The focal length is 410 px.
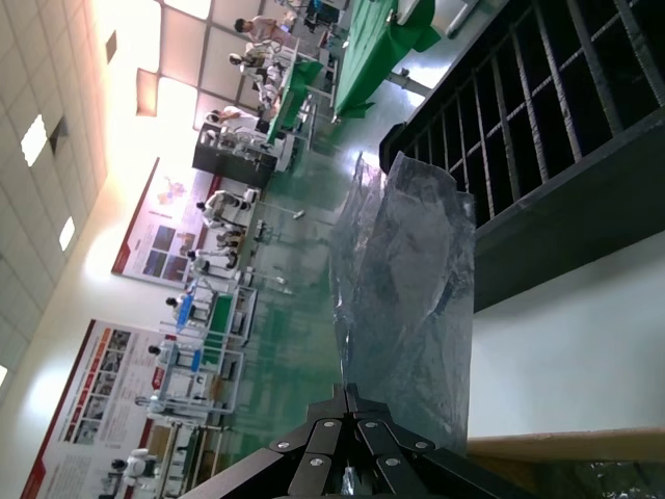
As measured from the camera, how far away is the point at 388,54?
1697mm

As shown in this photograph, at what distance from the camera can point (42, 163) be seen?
18.517 feet

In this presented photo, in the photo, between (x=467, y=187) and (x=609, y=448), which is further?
(x=467, y=187)

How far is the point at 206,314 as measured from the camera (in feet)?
22.14

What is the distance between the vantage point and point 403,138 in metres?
0.74

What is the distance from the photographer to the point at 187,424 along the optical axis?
605.6cm

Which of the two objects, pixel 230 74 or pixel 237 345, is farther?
pixel 230 74

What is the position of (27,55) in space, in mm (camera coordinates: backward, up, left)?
(-4782, 2275, 3583)

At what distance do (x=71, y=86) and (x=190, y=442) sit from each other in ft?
18.05

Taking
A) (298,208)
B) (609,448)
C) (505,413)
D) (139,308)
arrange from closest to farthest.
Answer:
(609,448) → (505,413) → (298,208) → (139,308)

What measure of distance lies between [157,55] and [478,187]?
9138 mm

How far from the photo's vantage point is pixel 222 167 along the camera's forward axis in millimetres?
8091

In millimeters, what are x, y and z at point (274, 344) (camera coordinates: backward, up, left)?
(-5116, -1215, 688)

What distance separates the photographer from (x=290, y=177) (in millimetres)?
7325

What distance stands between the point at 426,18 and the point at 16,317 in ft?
22.68

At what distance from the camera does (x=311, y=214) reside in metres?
5.21

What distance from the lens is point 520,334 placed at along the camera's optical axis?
55.2 centimetres

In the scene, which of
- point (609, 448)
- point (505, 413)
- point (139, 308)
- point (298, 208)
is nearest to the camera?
point (609, 448)

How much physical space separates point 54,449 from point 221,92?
7167 mm

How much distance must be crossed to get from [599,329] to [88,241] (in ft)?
28.25

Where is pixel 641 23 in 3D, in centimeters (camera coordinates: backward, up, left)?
(-37.3, 20.7, -28.8)

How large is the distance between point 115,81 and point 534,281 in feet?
28.45

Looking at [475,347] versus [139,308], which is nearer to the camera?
[475,347]
